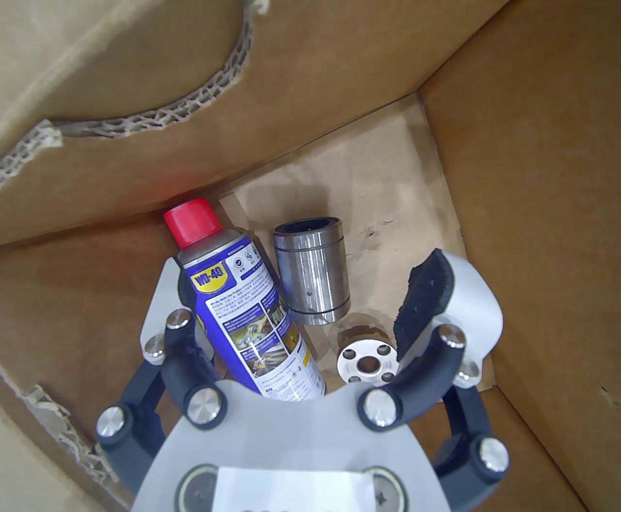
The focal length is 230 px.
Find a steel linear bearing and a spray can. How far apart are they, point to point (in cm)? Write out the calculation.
Steel linear bearing: at (310, 268), depth ≈ 15.2 cm
Spray can: at (242, 299), depth ≈ 15.5 cm
Offset in the image plane ≈ 5.0 cm
Depth offset = 15.5 - 15.2 = 0.3 cm
Distance = sqrt(offset in the image plane^2 + depth offset^2) = sqrt(5.0^2 + 0.3^2) = 5.0 cm
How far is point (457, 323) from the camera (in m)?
0.068
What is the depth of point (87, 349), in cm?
10.6
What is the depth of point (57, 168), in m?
0.061
